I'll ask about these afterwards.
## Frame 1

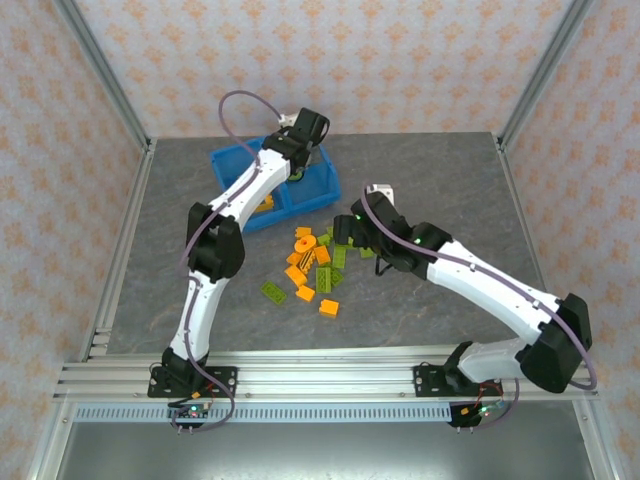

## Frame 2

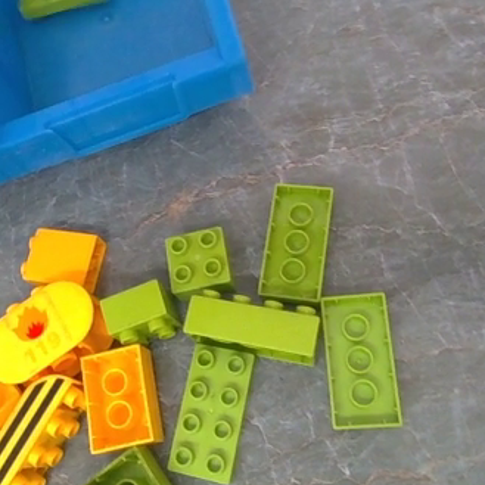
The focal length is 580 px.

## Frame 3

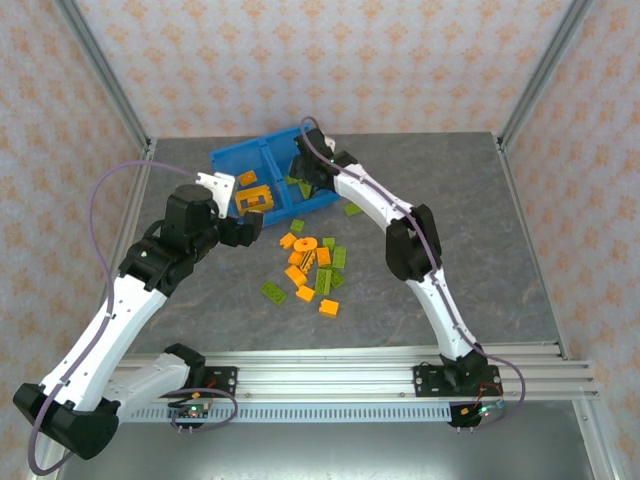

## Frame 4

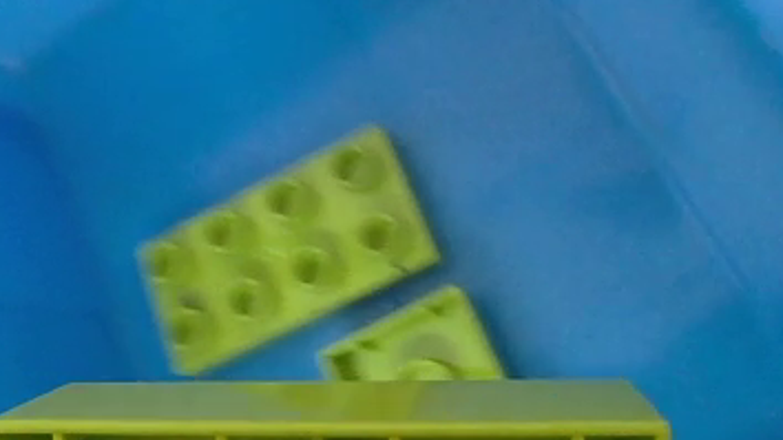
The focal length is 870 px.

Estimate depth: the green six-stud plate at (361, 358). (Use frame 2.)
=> Approximately 282 millimeters.
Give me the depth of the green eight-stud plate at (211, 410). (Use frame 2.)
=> Approximately 286 millimeters.
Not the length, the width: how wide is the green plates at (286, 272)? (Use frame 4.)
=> Approximately 31 millimeters.
